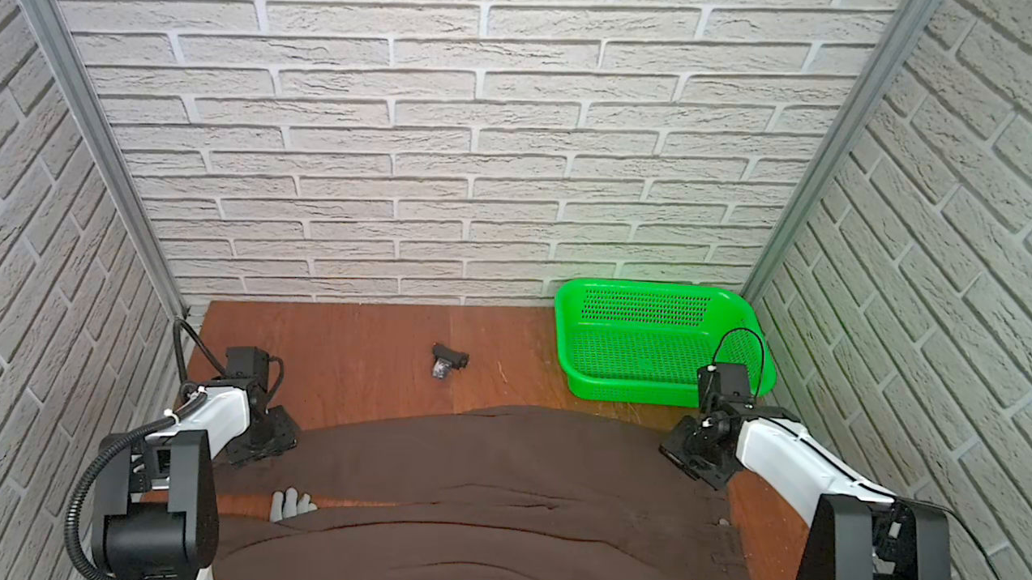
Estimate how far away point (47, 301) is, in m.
0.846
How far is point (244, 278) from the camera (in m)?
1.218
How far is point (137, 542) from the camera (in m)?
0.511
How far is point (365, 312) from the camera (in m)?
1.256
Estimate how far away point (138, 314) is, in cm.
112.4
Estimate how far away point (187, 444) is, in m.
0.533
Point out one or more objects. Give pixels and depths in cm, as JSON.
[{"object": "small black clamp part", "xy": [444, 360], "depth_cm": 114.1}]
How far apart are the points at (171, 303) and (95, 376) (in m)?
0.301
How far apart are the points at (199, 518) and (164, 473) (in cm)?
7.4
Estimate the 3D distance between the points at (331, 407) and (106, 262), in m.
0.458
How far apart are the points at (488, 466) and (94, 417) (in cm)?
66.4
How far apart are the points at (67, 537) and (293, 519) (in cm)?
47.7
